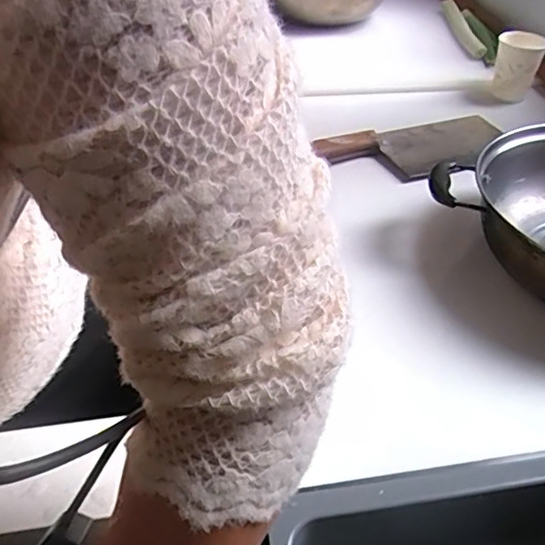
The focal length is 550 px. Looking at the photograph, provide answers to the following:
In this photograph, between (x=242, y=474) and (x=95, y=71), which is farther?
(x=242, y=474)

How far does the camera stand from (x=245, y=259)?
185 mm

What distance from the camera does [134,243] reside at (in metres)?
0.177

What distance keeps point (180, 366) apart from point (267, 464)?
57 mm

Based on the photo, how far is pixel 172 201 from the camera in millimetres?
169

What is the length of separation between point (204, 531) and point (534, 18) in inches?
41.03

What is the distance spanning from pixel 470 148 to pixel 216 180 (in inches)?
24.73

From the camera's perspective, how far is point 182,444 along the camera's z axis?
216mm

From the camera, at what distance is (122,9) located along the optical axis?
142 millimetres

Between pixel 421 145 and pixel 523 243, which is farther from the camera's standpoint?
pixel 421 145

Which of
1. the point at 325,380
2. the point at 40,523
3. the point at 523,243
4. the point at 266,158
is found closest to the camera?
the point at 266,158

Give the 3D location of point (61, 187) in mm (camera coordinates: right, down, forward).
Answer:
(-64, -26, 171)

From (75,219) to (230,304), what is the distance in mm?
58

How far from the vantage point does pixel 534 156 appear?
1.985 ft

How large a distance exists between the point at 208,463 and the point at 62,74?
14.5 cm

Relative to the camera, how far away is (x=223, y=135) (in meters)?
0.170

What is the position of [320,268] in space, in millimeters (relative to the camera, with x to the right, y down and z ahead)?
(18, -1, 205)

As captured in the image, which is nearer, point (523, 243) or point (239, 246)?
point (239, 246)

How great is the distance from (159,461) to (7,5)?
0.543 feet

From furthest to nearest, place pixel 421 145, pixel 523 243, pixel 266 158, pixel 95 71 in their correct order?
pixel 421 145, pixel 523 243, pixel 266 158, pixel 95 71

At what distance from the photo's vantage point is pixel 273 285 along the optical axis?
194 mm

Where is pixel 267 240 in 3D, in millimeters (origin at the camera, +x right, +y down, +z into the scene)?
(-2, -11, 188)

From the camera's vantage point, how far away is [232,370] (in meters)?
0.198
